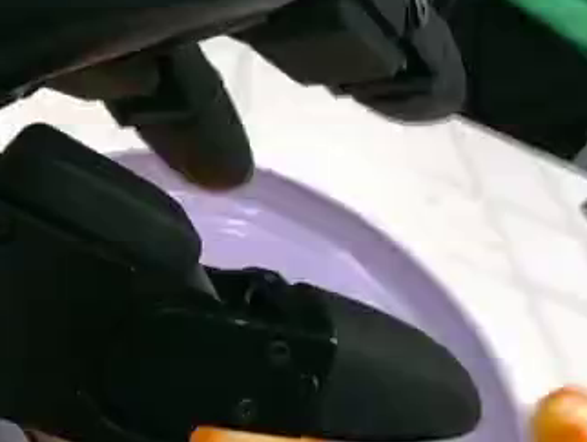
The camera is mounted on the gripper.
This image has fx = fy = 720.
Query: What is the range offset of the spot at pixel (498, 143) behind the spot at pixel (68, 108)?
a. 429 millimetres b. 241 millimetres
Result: b.
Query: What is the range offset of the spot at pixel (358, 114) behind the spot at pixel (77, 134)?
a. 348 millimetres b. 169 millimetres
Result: b.
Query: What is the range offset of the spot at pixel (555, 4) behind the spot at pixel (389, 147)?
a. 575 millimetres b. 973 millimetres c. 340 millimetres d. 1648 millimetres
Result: c.
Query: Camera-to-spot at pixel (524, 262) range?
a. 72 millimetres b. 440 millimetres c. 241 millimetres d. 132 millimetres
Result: b.
